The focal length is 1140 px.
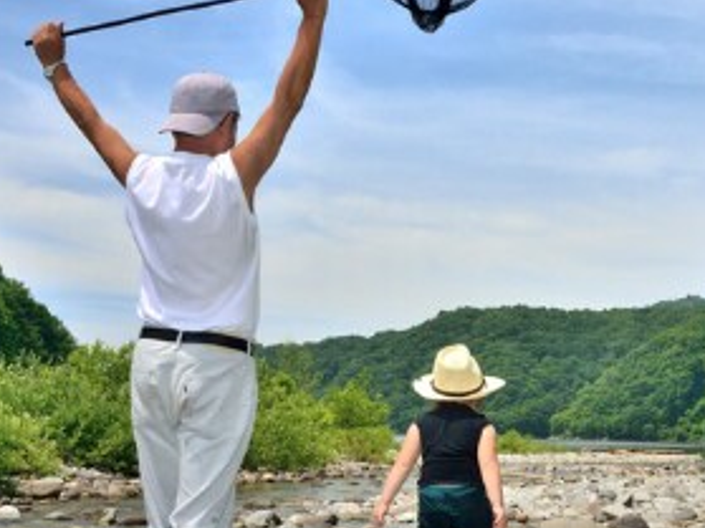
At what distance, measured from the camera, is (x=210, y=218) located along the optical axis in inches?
200

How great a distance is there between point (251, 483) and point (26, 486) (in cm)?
776

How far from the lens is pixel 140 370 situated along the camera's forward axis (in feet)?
17.0

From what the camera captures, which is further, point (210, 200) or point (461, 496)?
point (461, 496)

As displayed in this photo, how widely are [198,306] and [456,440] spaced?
2.82 m

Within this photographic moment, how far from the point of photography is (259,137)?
5042mm

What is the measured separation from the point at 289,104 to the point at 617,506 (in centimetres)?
1355

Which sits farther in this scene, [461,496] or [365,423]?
[365,423]

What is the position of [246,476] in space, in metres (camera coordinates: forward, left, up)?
(28.93, 2.67, -5.38)

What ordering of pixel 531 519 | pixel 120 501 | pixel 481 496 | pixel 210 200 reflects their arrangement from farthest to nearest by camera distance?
pixel 120 501 > pixel 531 519 > pixel 481 496 > pixel 210 200

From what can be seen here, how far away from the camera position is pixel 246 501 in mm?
20431

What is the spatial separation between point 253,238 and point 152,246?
46 cm

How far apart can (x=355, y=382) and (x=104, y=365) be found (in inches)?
987

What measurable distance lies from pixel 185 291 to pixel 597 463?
173ft

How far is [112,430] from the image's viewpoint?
25.4 metres

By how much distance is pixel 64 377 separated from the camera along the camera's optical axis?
2702 cm

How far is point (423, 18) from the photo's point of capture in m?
5.80

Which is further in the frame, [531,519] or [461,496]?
[531,519]

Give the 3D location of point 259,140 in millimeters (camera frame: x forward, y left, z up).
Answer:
(5042, 404, 540)

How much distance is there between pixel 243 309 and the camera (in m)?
5.14

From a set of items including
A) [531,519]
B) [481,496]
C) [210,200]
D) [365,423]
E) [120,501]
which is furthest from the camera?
[365,423]

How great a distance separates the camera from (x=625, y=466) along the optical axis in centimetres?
5116

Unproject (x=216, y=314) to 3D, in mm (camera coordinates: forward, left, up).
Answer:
(5103, 601, -226)
